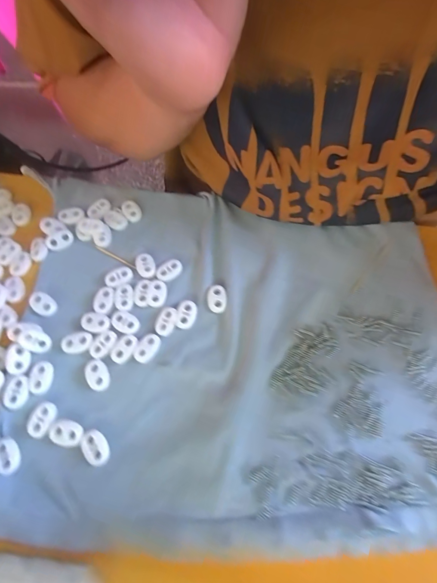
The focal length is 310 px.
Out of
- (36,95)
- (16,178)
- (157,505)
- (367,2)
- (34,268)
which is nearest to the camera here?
(367,2)

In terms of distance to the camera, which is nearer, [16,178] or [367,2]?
[367,2]

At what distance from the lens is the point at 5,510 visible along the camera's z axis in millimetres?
188

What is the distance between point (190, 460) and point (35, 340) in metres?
0.140

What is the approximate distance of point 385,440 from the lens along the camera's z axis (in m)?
0.202

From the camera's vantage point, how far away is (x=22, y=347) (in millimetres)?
224

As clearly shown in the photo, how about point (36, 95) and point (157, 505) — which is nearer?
point (157, 505)

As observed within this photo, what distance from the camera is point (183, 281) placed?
0.249 meters

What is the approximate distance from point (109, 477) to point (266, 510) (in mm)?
102

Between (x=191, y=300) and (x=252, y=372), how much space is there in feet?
0.240

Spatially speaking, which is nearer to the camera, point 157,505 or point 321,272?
point 157,505

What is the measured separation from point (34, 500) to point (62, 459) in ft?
0.085

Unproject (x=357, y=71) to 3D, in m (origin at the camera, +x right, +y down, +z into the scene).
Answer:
(0.083, -0.131, 0.183)

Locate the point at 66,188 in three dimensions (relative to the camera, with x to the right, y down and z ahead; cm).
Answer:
(-14.2, -9.7, 28.8)

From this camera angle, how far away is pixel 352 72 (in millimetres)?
184

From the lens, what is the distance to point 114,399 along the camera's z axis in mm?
215

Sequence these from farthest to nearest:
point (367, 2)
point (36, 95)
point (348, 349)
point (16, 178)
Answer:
point (36, 95) > point (16, 178) > point (348, 349) > point (367, 2)

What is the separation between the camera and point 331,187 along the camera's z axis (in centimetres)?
23.8

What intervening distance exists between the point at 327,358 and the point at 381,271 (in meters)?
0.087

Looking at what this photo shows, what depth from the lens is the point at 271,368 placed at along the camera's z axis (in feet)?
0.716

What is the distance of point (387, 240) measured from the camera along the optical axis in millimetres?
256

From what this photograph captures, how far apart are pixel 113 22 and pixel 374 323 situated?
23.0 cm

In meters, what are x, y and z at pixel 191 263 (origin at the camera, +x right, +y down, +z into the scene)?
(-0.022, -0.023, 0.254)
